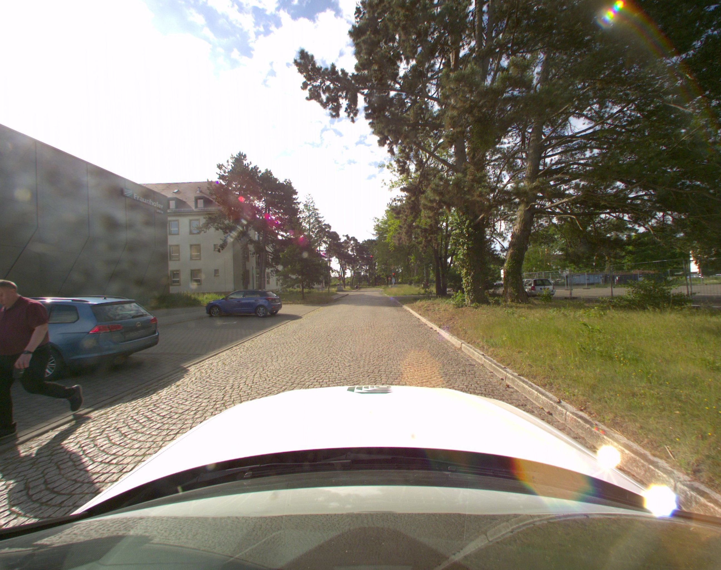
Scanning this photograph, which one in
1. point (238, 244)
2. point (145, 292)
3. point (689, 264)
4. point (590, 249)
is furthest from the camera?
point (238, 244)

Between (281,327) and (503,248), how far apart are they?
1480cm

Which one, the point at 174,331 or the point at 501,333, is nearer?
the point at 501,333

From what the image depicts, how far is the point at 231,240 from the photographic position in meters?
37.1

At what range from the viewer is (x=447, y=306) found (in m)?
12.6

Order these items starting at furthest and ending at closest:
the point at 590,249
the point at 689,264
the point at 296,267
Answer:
the point at 296,267 → the point at 590,249 → the point at 689,264

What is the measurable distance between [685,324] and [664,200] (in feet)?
16.9

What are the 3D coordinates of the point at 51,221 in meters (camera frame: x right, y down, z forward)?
(-18.65, -3.61, 16.02)

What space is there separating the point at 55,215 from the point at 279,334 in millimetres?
18272

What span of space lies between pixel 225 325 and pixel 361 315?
6.14 m

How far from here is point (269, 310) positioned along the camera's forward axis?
14.4 m

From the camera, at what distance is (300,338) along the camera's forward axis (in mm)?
7973

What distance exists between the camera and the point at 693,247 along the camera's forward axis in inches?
352

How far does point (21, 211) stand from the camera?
14.7 meters

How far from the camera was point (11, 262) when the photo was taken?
14.2 meters

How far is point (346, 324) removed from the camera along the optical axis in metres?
10.3

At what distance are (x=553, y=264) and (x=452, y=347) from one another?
50.3m

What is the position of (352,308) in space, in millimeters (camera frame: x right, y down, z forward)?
(-857, 1627, 17882)

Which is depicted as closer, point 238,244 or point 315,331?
point 315,331

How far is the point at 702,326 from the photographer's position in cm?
563

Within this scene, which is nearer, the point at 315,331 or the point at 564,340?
the point at 564,340

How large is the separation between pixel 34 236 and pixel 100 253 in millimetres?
3717

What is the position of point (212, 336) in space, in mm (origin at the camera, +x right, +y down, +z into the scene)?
(-5259, 1789, 9286)
